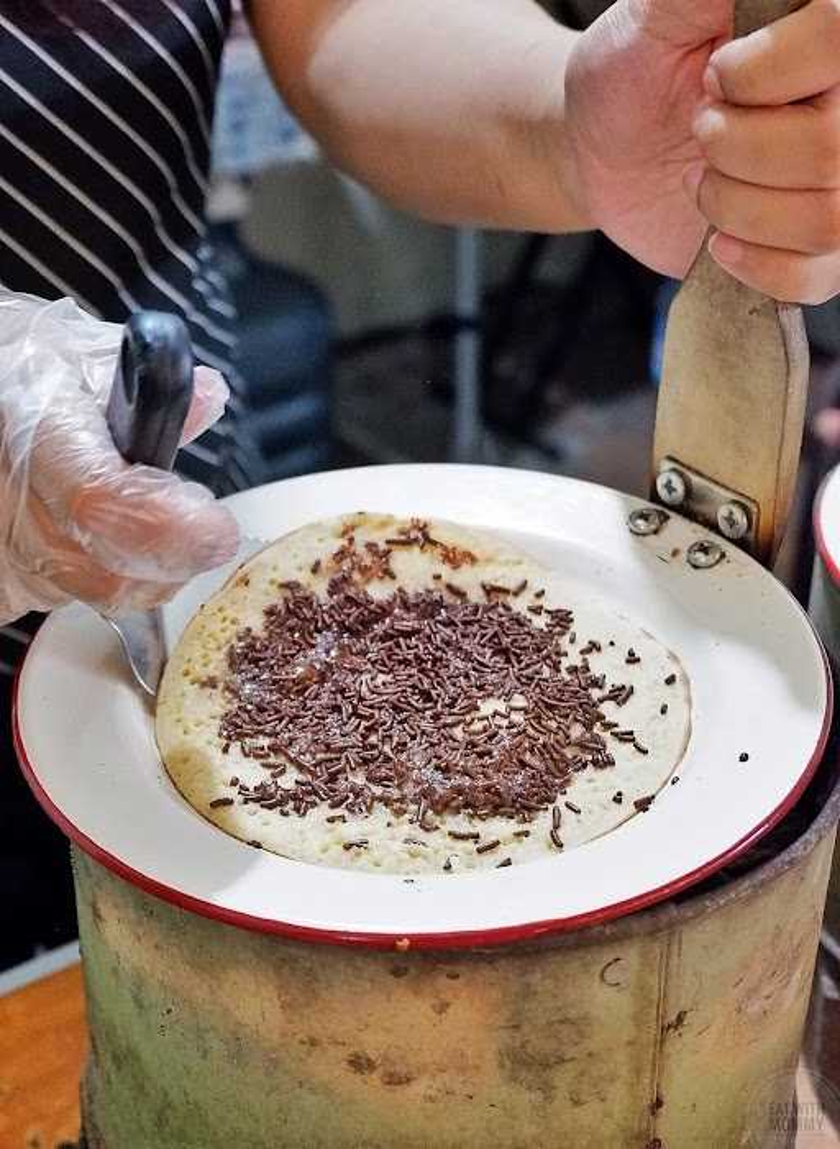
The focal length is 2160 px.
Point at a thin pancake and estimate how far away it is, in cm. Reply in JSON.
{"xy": [384, 824], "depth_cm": 63.1}
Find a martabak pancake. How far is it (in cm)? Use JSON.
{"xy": [414, 701], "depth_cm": 67.7}
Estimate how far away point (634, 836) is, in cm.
60.5
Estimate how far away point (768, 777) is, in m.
0.62
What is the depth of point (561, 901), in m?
0.58
